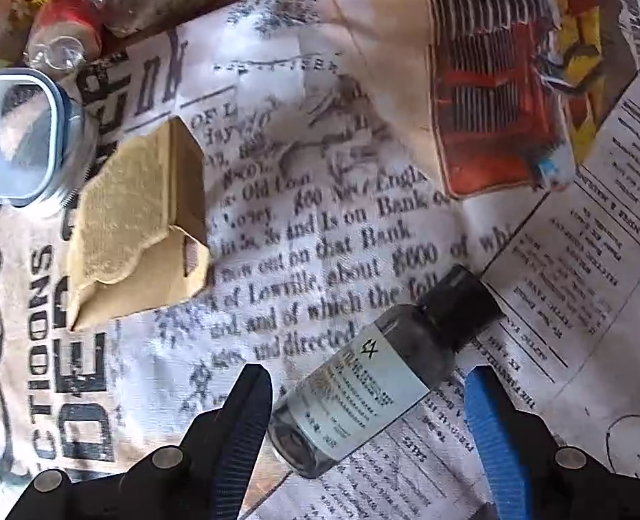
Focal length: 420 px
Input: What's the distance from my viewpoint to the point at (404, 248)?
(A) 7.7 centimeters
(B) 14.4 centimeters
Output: (B) 14.4 centimeters
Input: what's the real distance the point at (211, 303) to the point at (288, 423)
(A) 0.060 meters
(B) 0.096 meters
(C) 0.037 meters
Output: (A) 0.060 meters
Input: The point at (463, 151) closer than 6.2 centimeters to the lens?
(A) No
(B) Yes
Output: (A) No
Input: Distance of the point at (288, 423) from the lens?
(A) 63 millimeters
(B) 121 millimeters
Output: (B) 121 millimeters
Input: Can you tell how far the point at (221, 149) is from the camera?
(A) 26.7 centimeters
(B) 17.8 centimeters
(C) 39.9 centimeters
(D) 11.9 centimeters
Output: (B) 17.8 centimeters
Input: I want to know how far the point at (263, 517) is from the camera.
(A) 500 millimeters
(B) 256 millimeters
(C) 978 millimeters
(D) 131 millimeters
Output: (D) 131 millimeters
